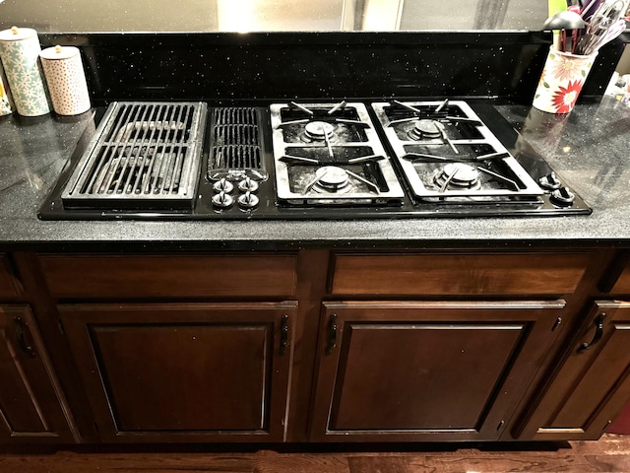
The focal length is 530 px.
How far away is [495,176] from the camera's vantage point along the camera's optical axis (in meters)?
1.13

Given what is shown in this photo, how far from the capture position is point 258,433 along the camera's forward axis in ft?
4.66

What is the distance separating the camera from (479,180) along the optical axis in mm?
1136

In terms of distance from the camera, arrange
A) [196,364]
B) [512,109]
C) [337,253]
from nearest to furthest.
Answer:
[337,253] → [196,364] → [512,109]

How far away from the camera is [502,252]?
3.43ft

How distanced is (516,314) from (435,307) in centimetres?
18

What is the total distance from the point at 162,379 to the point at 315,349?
0.37 m

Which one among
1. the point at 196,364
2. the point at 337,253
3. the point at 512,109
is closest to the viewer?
the point at 337,253

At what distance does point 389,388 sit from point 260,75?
86 centimetres

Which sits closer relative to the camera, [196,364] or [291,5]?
[196,364]

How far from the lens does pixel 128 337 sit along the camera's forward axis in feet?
3.77

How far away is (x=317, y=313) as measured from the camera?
3.75ft

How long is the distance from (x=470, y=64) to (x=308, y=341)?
84 centimetres

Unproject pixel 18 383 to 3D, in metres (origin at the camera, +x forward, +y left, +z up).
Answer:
(1.22, 0.68, -0.34)

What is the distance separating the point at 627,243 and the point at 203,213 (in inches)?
31.9

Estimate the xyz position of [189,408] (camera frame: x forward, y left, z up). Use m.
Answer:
(1.34, 0.32, -0.43)

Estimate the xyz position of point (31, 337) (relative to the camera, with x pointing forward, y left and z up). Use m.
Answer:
(1.13, 0.60, -0.21)

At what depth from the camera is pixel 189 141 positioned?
46.5 inches

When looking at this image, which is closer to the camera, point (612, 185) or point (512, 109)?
point (612, 185)

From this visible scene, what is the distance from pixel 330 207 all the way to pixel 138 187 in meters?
0.37

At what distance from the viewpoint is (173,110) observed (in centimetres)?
130

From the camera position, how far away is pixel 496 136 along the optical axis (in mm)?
1298

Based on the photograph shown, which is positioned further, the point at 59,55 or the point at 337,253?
the point at 59,55
